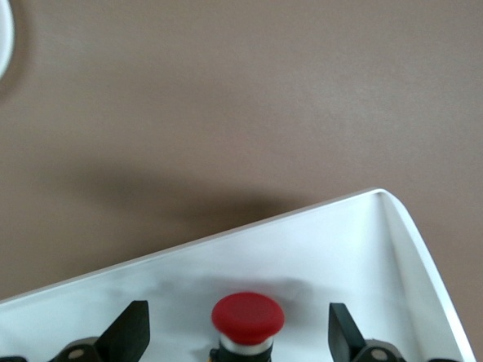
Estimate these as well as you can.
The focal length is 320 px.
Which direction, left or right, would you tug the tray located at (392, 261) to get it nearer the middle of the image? left
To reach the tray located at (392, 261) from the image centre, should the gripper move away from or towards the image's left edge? away from
